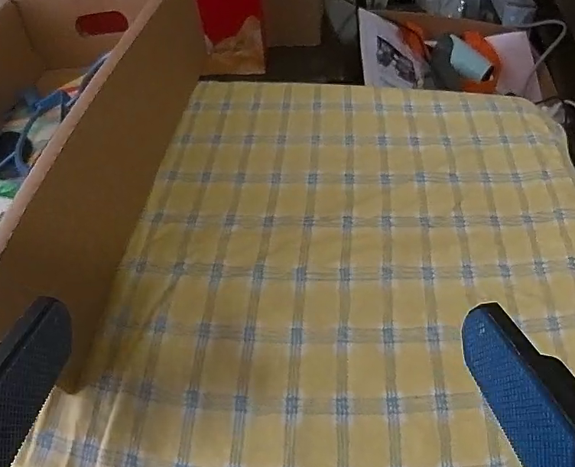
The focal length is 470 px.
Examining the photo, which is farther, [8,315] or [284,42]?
[284,42]

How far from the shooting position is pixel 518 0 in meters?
0.82

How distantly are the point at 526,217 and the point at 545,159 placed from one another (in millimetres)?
77

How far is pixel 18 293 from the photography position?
0.21 meters

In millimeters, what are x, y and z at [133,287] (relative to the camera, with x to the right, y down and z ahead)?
(-107, 40, 318)

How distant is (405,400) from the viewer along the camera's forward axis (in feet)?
0.86

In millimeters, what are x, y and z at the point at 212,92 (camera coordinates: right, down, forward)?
(-75, -142, 455)

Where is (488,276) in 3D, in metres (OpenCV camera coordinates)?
(0.141, 0.033, 0.310)

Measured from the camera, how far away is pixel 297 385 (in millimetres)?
271

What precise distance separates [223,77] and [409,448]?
691mm

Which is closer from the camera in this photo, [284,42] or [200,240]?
[200,240]

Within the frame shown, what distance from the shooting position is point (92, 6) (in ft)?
1.46

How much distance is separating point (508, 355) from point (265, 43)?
778 millimetres

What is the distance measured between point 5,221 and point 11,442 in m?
0.17

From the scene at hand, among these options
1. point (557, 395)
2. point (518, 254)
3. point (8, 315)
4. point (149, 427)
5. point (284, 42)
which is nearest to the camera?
point (557, 395)

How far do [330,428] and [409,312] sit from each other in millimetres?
92

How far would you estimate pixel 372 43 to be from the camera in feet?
2.40

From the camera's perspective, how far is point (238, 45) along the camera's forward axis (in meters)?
0.74

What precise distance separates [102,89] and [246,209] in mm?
141

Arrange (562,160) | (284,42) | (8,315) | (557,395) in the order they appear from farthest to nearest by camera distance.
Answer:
(284,42) > (562,160) > (8,315) > (557,395)

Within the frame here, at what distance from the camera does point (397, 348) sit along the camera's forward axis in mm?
283

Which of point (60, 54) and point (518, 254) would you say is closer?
point (518, 254)

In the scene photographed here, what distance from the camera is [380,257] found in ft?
1.07
